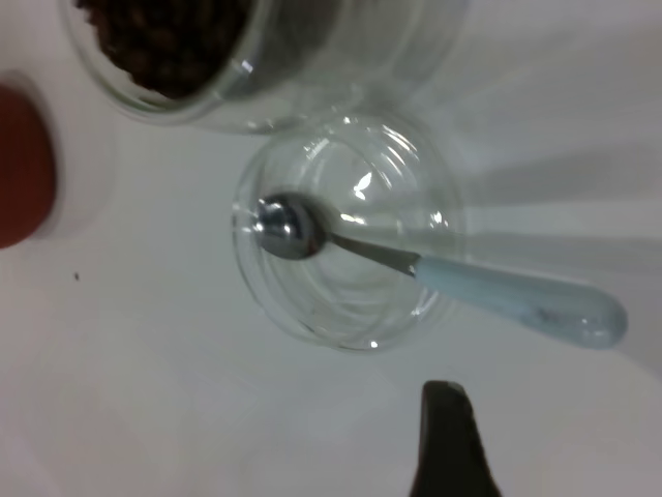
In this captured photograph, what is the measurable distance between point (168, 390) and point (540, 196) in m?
0.215

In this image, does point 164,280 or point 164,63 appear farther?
point 164,280

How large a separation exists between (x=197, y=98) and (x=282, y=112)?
8.6cm

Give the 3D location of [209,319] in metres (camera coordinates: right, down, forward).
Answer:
(-0.054, 0.030, 0.292)

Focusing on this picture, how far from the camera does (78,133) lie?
0.324 meters

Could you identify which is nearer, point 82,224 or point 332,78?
point 332,78

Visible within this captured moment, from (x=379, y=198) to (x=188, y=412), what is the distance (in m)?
0.162

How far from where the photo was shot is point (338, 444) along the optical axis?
0.260m

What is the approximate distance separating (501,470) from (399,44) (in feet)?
0.484

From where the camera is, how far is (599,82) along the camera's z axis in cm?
17.5

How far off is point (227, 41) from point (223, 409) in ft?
0.617

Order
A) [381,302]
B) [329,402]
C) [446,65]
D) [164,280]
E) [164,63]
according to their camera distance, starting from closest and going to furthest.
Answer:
[164,63] < [446,65] < [381,302] < [329,402] < [164,280]

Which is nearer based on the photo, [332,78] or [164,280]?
[332,78]

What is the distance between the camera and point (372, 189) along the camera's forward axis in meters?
0.224

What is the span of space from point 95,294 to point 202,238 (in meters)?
0.096

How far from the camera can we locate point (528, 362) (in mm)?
203

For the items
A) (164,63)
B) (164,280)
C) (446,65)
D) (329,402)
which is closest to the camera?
(164,63)

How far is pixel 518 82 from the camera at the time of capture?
188mm

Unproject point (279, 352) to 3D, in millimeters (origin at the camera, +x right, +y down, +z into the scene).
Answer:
(-19, 42, 270)

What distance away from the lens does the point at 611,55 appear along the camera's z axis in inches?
6.77

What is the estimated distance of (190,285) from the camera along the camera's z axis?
0.295 meters

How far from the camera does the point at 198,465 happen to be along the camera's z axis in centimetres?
32.2

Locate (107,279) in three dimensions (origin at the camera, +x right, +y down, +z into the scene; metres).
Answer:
(-0.115, 0.013, 0.335)
